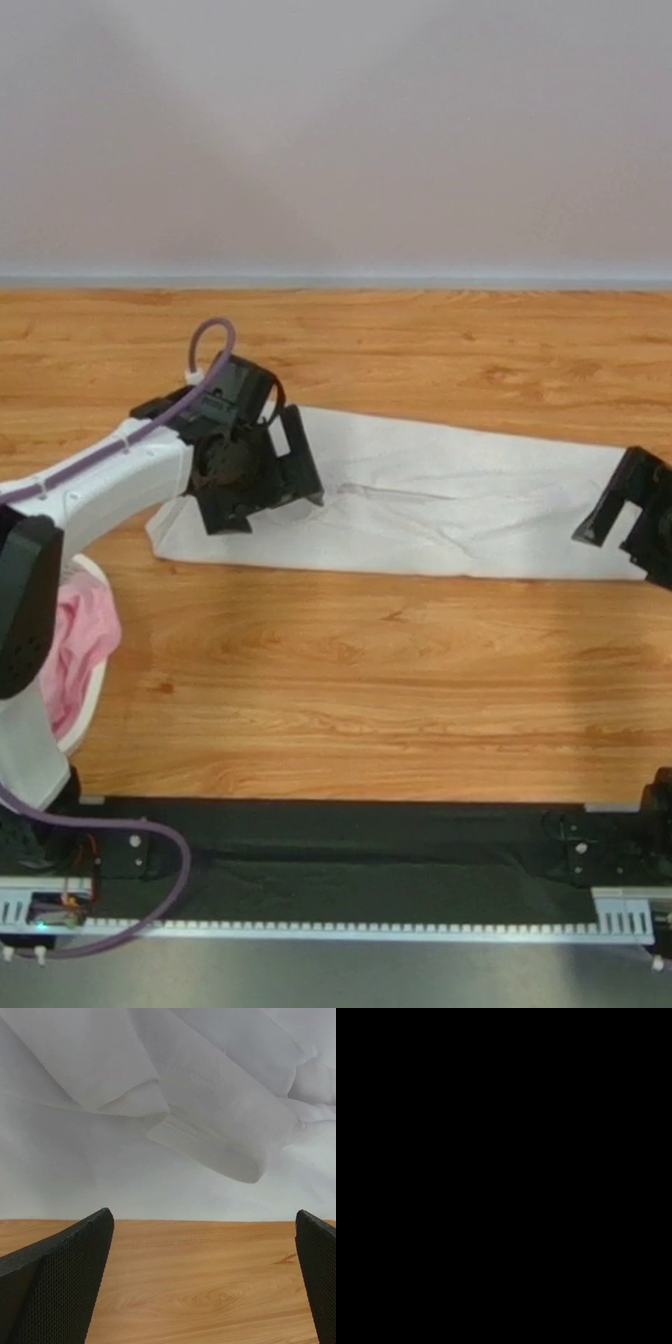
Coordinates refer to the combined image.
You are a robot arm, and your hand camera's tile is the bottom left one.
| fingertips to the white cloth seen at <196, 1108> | 59 mm |
